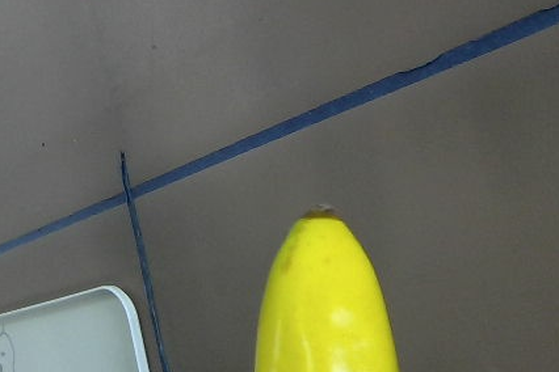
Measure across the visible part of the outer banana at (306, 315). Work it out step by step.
Actual size ≈ 3.5 cm
Endpoints: (260, 315), (386, 315)
Apparent size = 386 - 260 = 126 px
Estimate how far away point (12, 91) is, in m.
0.683
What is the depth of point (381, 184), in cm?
37.6
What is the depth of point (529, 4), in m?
0.318
